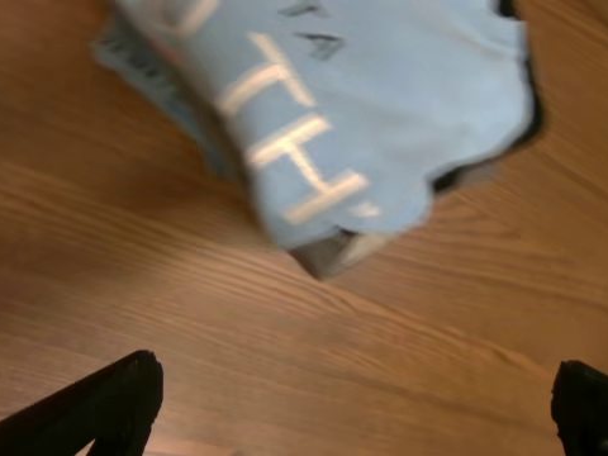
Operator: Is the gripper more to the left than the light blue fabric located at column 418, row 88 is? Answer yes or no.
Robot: Yes
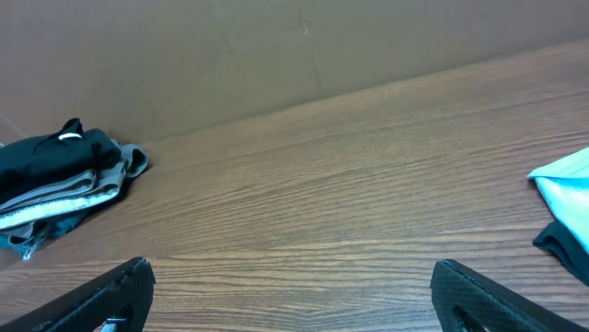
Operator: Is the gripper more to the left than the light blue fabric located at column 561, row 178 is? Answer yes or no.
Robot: Yes
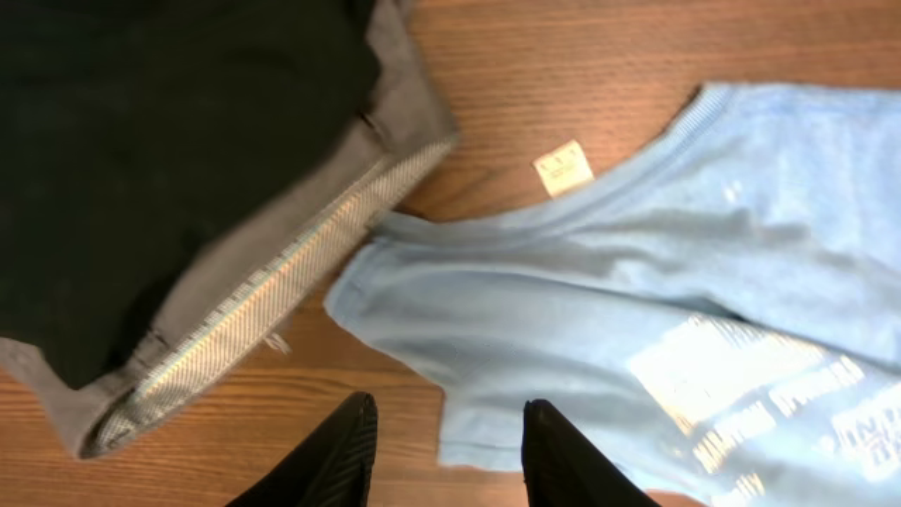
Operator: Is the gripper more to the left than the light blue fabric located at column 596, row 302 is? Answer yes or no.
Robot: Yes
